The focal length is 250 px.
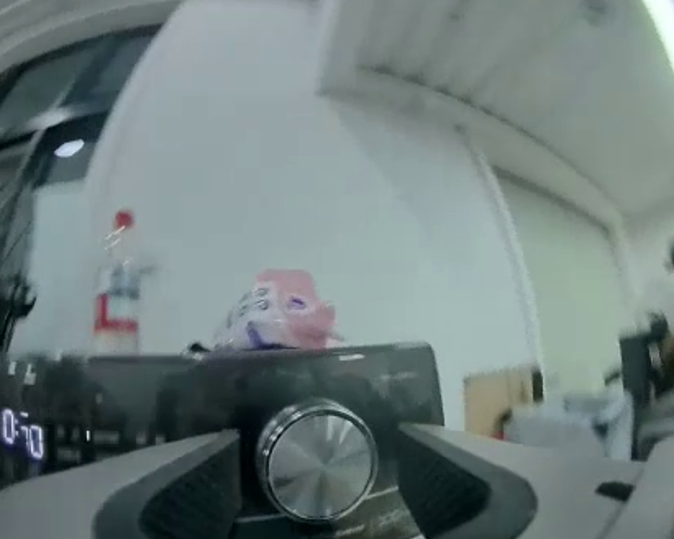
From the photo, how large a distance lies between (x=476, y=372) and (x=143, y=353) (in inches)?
55.19

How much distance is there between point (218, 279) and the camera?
0.837 meters

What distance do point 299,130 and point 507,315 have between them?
149.0 centimetres

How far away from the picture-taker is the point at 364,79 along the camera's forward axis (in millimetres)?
1433

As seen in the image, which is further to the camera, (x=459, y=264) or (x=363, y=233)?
(x=459, y=264)

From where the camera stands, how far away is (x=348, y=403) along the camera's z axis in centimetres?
12.9

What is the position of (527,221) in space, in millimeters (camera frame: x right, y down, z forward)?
(1689, -461, 1946)

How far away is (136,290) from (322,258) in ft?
2.466

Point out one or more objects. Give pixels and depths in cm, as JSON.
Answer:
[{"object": "pink packet", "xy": [279, 312], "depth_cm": 37.2}, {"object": "plain white wall", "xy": [279, 144], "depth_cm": 113.1}]

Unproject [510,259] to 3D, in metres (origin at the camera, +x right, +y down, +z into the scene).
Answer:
(1.087, -0.085, 1.406)

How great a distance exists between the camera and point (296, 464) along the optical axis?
0.094m

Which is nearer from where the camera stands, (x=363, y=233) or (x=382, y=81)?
(x=363, y=233)

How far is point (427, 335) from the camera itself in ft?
3.343

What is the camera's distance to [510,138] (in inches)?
73.87

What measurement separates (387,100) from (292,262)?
53.36 inches

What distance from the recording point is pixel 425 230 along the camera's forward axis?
121.8 centimetres

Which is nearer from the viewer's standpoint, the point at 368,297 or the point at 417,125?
the point at 368,297

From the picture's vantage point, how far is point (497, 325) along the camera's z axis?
3.888 ft
